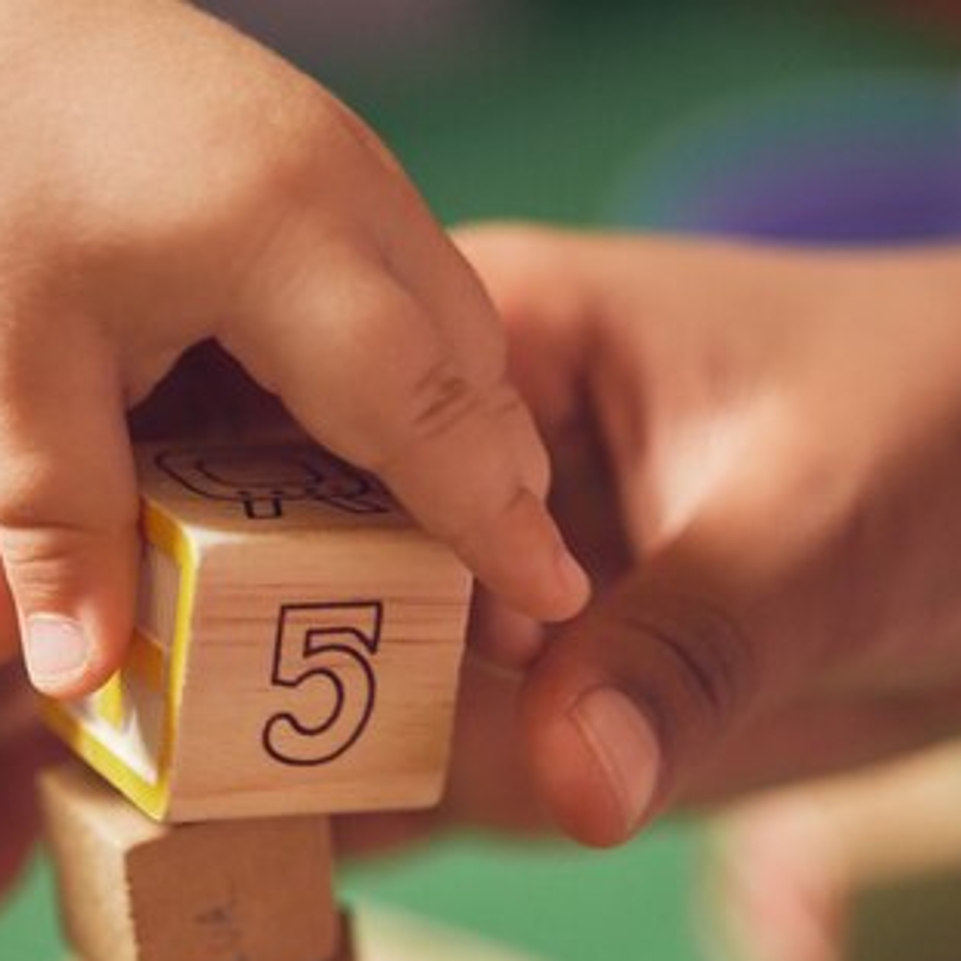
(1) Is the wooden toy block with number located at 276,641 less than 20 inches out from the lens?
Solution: yes
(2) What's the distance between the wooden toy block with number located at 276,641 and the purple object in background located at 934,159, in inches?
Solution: 14.0 inches
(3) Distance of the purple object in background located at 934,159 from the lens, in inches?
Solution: 24.0 inches
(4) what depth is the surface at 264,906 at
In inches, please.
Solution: 12.4 inches
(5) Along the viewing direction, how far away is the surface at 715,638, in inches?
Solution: 12.9 inches
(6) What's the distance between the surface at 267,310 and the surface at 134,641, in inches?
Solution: 1.5 inches
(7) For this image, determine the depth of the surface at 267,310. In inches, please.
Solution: 11.5 inches
